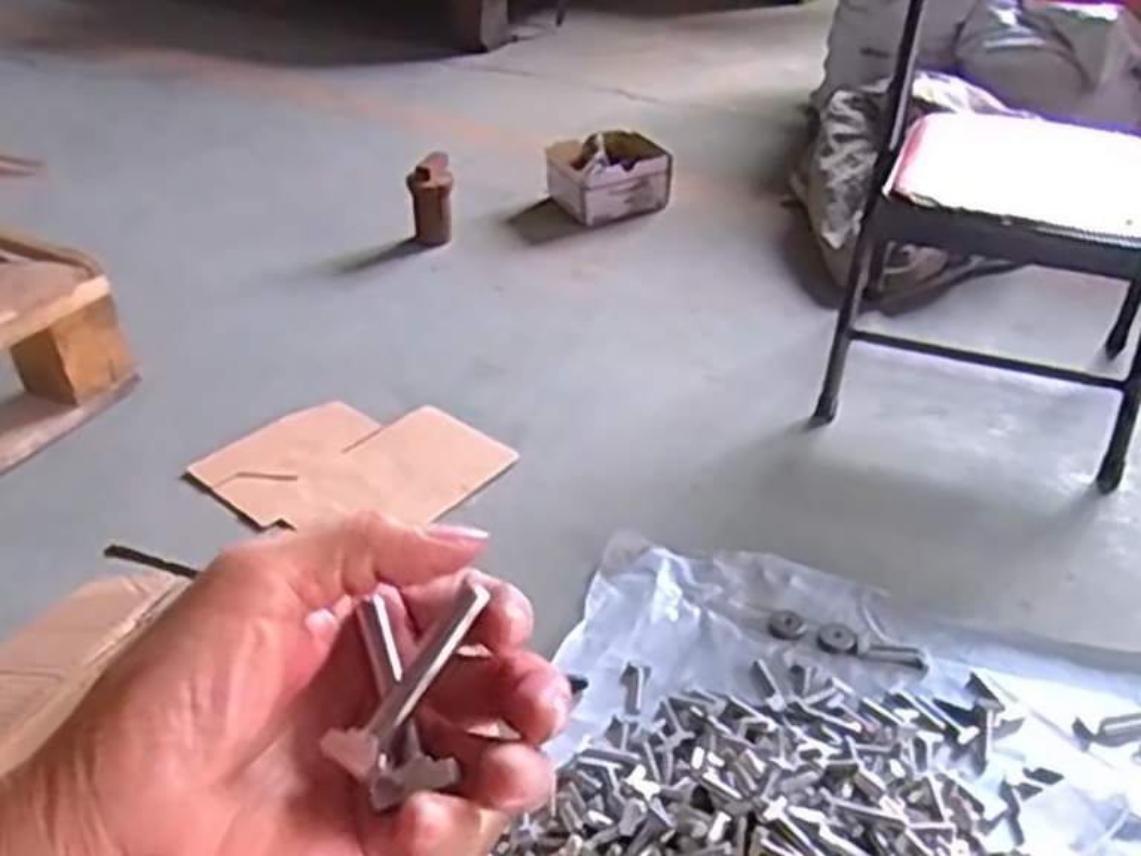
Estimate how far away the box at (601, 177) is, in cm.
174.1
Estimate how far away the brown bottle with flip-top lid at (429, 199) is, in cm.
160.7
